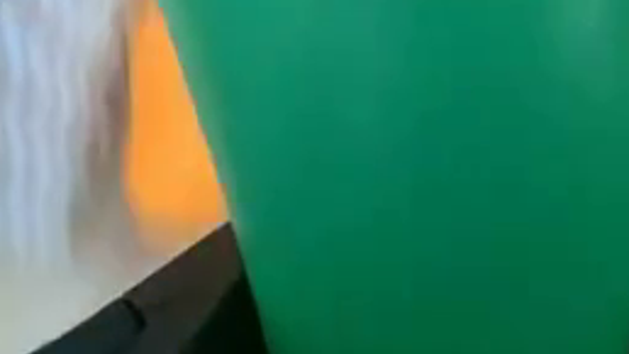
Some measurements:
the surface at [310, 23] camera distance ... 62 millimetres
direct distance the surface at [103, 333]–the surface at [310, 23] ... 32 millimetres
the surface at [103, 333] depth from viewpoint ... 71 millimetres
the surface at [135, 340] z-depth ... 70 millimetres
the surface at [354, 91] depth value ... 64 millimetres
the surface at [323, 106] observed depth ... 66 millimetres
